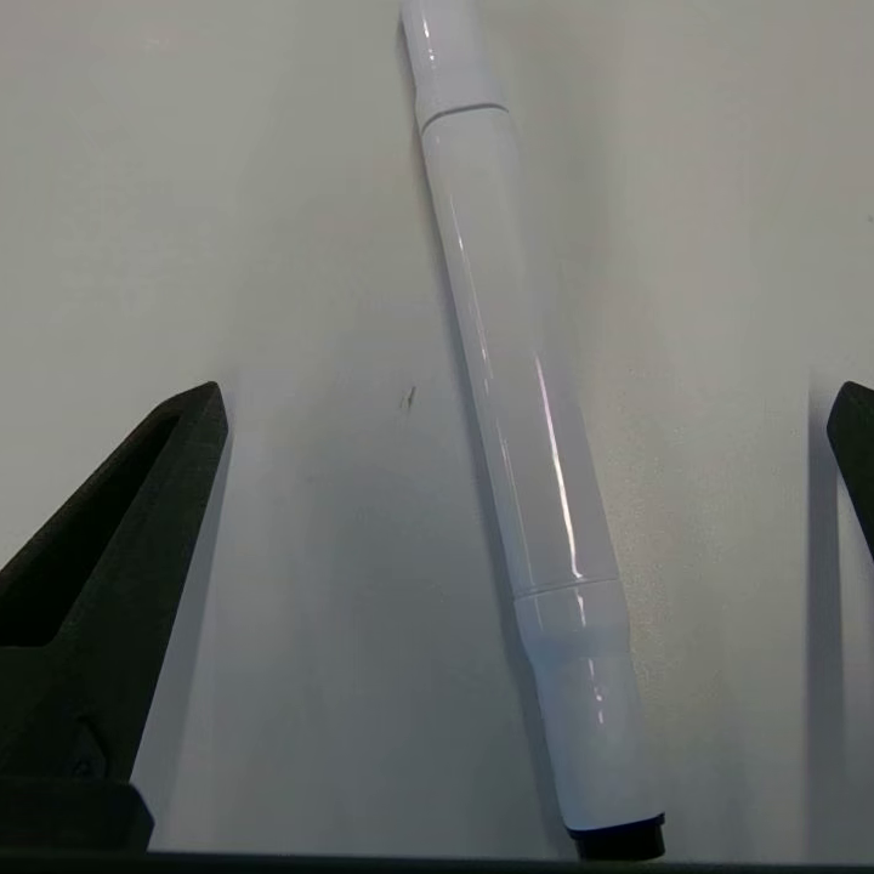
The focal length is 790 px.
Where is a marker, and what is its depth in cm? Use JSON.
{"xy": [572, 608], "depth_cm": 11.6}
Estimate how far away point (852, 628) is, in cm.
12.7
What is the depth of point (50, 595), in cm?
8.8
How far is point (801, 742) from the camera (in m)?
0.121
